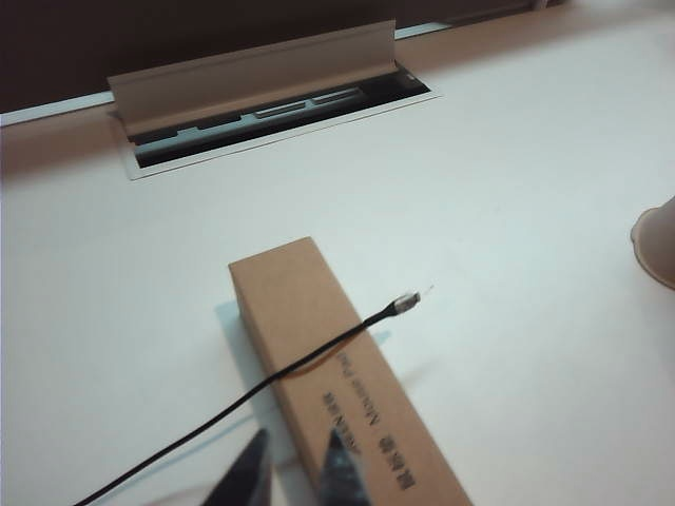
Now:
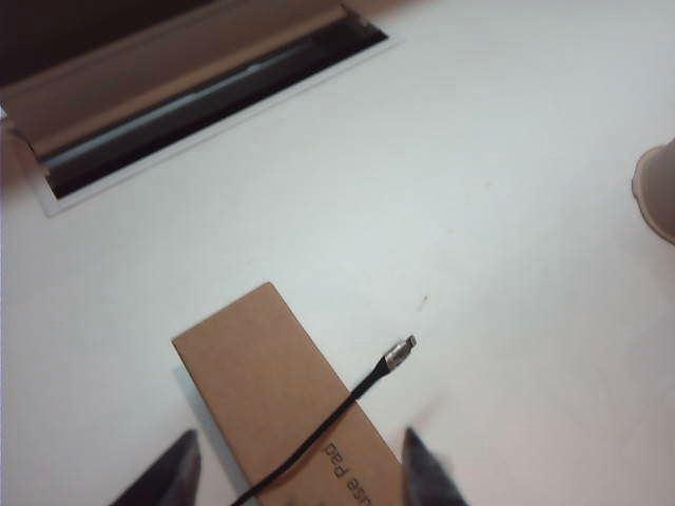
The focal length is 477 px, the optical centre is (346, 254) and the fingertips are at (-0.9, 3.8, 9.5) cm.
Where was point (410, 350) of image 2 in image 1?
[415, 303]
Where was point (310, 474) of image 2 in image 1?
[323, 372]
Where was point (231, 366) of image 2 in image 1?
[272, 288]
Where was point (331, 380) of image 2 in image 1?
[349, 310]
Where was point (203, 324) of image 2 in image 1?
[253, 257]
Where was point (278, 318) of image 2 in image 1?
[314, 262]
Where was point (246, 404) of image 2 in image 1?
[279, 316]
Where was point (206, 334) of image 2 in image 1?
[255, 264]
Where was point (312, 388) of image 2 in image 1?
[333, 313]
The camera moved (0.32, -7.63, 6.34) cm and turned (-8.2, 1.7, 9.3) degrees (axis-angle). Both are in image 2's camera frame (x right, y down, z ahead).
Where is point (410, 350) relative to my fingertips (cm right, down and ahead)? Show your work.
In image 1: (415, 303)
Lens distortion: small
Corrected for the turn = (415, 303) rotated by (8.2, -1.7, -9.3) degrees = (402, 224)
Parallax in y = 224 - 350 = -126 px
Pixels from centre = 224 - 254 = -30 px
Depth = (focal length * move down - pixels from centre * move ahead) / parallax = (477 * (-7.63) - (-30) * 6.34) / (-126) = (-3639.51 - (-190.2)) / (-126) = -3449.31 / (-126) = 27.4 cm
Right of the camera = (x - centre x) * depth / focal length = (410 - 346) * 27.4 / 477 = 3.7 cm
Down from the camera = (y - centre y) * depth / focal length = (350 - 254) * 27.4 / 477 = 5.5 cm
From the fingertips = (right, down, depth) - fingertips = (3.7, 5.5, 27.4) - (-0.9, 3.8, 9.5) = (4.6, 1.7, 17.9) cm
Between the fingers? no
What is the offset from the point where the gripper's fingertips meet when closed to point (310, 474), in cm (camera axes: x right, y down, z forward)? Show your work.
In image 1: (323, 372)
Lens distortion: small
Corrected for the turn = (323, 372) rotated by (8.2, -1.7, -9.3) degrees = (323, 305)
Parallax in y = 305 - 474 = -169 px
Pixels from centre = 305 - 254 = 51 px
Depth = (focal length * move down - pixels from centre * move ahead) / parallax = (477 * (-7.63) - 51 * 6.34) / (-169) = (-3639.51 - 323.34) / (-169) = -3962.85 / (-169) = 23.4 cm
Right of the camera = (x - centre x) * depth / focal length = (310 - 346) * 23.4 / 477 = -1.8 cm
Down from the camera = (y - centre y) * depth / focal length = (474 - 254) * 23.4 / 477 = 10.8 cm
From the fingertips = (right, down, depth) - fingertips = (-1.8, 10.8, 23.4) - (-0.9, 3.8, 9.5) = (-0.9, 7.0, 13.9) cm
Between the fingers? no
